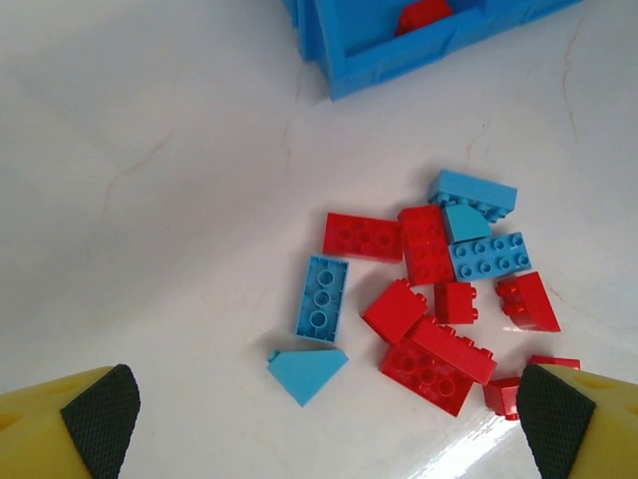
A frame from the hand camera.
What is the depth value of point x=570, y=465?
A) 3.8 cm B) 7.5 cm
B) 7.5 cm
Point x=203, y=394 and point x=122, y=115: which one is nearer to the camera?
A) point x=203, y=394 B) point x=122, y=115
A) point x=203, y=394
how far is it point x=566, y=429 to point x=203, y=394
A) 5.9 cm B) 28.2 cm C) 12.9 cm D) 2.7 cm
B) 28.2 cm
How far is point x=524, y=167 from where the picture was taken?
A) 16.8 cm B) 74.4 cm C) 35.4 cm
C) 35.4 cm
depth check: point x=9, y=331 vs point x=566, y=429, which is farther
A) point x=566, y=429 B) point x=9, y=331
B) point x=9, y=331
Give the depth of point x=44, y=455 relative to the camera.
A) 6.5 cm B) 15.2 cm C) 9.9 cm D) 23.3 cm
A) 6.5 cm
